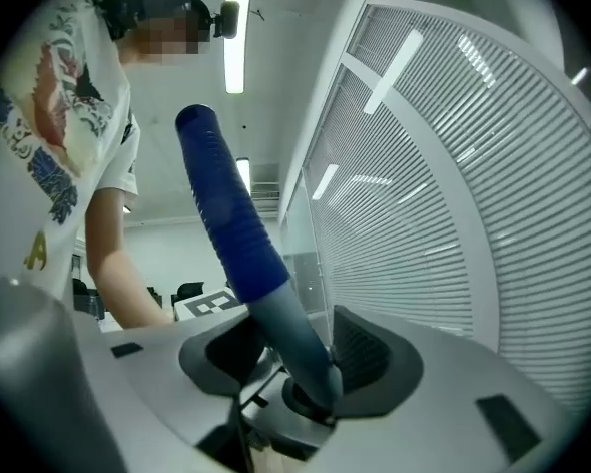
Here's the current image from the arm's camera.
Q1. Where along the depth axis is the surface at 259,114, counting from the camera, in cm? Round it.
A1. 215 centimeters

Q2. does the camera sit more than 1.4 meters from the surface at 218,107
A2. yep

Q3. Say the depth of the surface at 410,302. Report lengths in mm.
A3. 527 millimeters

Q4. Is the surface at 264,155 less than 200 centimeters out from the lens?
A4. nope

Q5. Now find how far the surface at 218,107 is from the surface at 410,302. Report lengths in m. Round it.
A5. 3.22 meters

